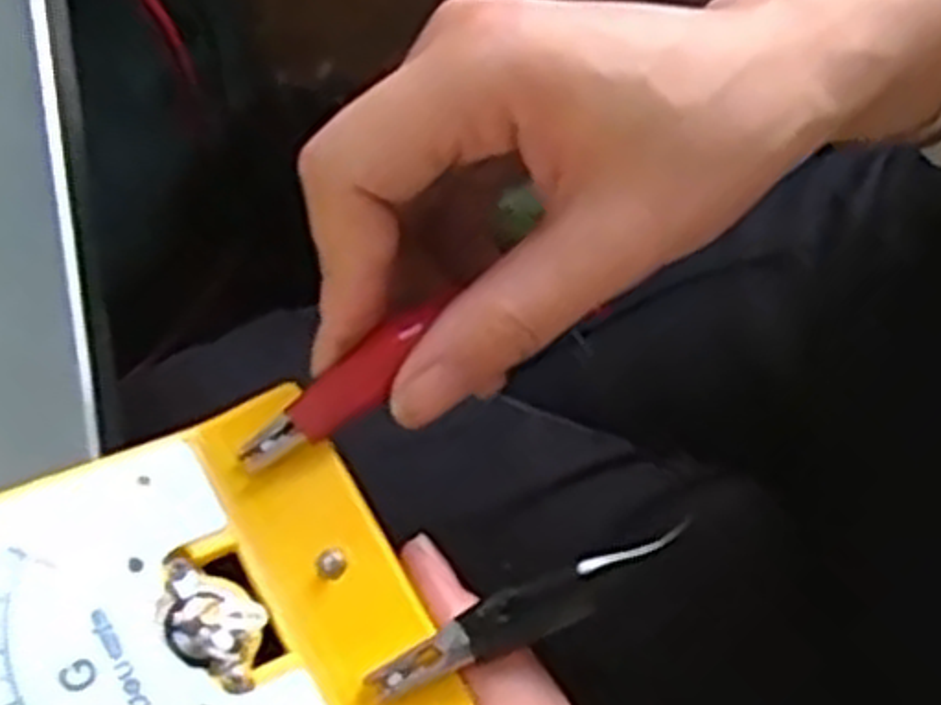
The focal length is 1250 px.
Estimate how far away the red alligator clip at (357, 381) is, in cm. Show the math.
Edges: (244, 468), (450, 294)
True size ≈ 5.7 cm
Size in pixels = √((450 − 244)² + (468 − 294)²) = 270 px
Distance = focal length × true size ÷ size in pixels = 1250 × 5.7 ÷ 270 = 26.4 cm
